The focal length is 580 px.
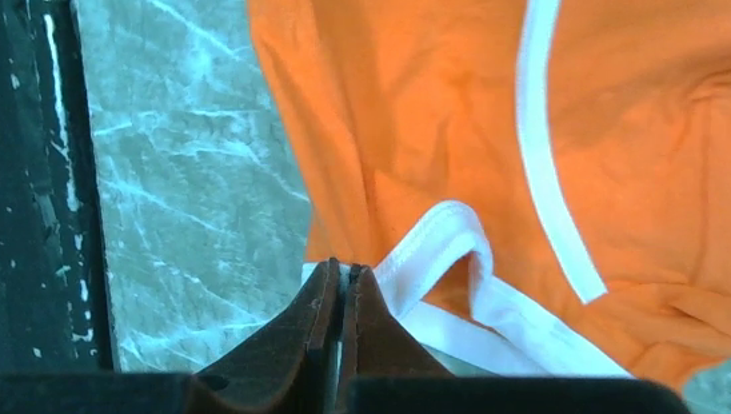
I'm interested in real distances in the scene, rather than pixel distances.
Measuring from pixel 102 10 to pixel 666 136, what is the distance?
0.205 m

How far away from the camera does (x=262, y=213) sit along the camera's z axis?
22.3 cm

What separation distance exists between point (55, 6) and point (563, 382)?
242 mm

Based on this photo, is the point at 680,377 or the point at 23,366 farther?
the point at 23,366

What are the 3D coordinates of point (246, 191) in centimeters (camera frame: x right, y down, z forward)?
(-4.6, -0.6, 22.2)

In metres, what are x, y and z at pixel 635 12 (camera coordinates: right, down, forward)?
(0.082, -0.059, 0.174)

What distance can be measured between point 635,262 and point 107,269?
0.205 m

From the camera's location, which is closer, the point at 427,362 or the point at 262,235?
the point at 427,362

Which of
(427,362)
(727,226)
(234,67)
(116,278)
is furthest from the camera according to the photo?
(116,278)

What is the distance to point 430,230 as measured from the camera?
194mm

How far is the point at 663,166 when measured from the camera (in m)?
0.187

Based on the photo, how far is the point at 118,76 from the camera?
22.1cm

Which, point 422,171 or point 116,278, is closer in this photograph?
point 422,171

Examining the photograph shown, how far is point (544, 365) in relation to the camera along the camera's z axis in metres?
0.204

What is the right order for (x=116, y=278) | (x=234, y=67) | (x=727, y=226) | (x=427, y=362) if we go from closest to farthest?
1. (x=427, y=362)
2. (x=727, y=226)
3. (x=234, y=67)
4. (x=116, y=278)

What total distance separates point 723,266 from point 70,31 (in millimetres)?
248

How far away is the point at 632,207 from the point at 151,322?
0.632 ft

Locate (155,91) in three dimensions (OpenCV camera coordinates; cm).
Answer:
(-8.0, -4.4, 22.0)

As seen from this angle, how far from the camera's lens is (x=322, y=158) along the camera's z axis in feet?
0.646

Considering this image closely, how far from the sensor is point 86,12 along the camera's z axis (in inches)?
8.57

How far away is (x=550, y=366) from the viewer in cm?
20.4

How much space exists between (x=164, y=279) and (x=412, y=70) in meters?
0.131

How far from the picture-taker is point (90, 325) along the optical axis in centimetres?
24.9
